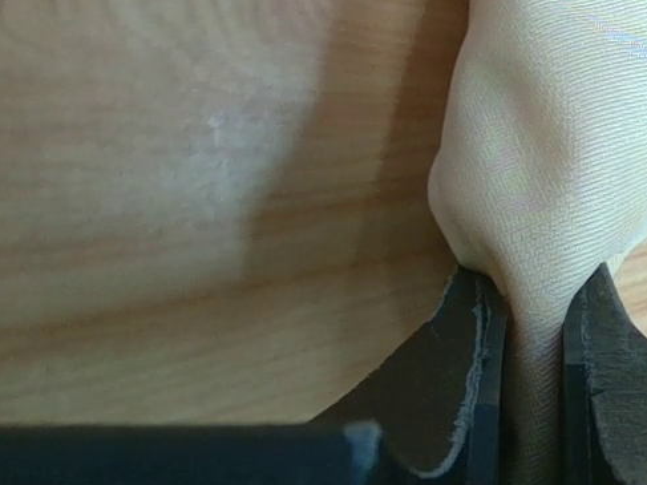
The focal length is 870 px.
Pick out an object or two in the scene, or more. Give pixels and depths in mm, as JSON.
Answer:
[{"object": "napkin", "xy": [617, 19], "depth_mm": 125}]

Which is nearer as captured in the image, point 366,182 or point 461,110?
point 461,110

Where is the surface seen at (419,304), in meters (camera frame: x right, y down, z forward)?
(0.018, 0.012, 0.162)

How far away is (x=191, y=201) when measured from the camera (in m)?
0.144

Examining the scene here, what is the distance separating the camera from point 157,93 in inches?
5.50

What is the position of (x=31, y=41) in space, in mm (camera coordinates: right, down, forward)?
(-40, -29, 132)

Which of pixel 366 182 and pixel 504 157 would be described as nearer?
pixel 504 157

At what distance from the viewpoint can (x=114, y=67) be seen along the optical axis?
13.7cm

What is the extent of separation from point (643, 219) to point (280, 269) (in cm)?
6.1

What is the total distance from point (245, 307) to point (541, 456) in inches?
2.26

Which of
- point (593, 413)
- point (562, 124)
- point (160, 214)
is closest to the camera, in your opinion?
point (593, 413)

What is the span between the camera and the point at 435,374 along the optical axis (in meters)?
0.092

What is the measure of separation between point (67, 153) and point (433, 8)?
6.6 centimetres

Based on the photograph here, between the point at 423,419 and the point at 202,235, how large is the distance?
7.3cm

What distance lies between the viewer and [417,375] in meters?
0.091

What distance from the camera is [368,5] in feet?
0.495

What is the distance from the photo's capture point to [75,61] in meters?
0.135

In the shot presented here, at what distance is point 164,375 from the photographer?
0.478 ft
